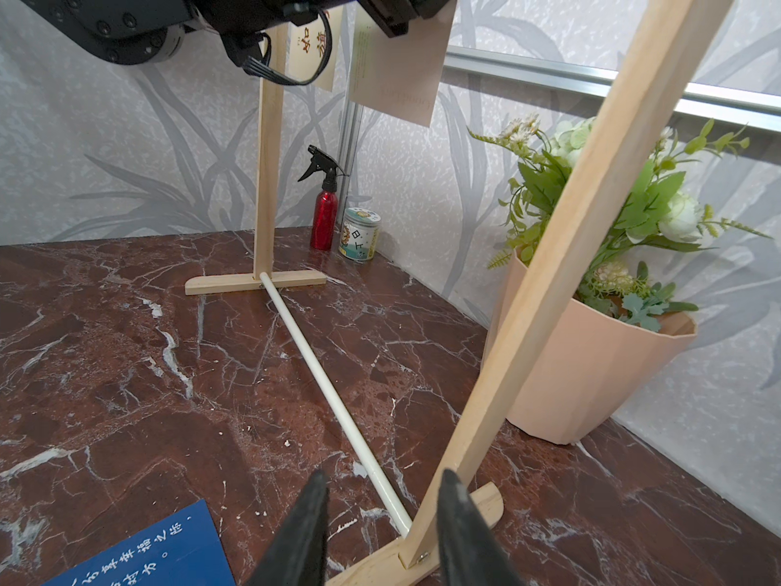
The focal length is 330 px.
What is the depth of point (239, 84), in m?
0.635
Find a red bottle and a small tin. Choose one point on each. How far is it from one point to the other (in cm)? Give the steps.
Red bottle: pixel (321, 161), depth: about 65.6 cm
Small tin: pixel (360, 220), depth: about 68.5 cm
Gap in the image plane: about 12.9 cm
Depth gap = 68.5 - 65.6 = 2.9 cm
Straight-line distance = sqrt(gap in the image plane^2 + depth gap^2) = sqrt(12.9^2 + 2.9^2) = 13.2 cm
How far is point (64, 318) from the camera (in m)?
0.392
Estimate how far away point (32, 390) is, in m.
0.312
